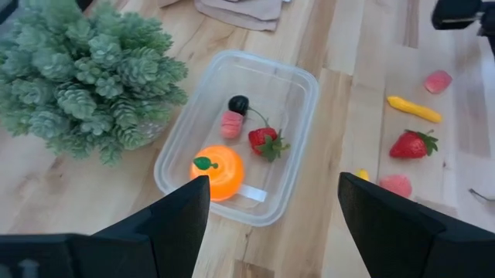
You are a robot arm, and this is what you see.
Q: In the photo, do the fingertips sit to the right or to the left of the pink berry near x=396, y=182?
A: left
Q: one word, left or right: which side of the orange round toy fruit near x=217, y=163 is the strawberry near x=414, y=145 on in the picture?
A: right
Q: To be placed on the small yellow pepper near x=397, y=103, does the strawberry near x=414, y=145 have to go down or up in the frame?
A: up
Q: From the viewpoint of the camera, is the small yellow pepper to the right or left of the orange round toy fruit near x=217, y=163?
A: right
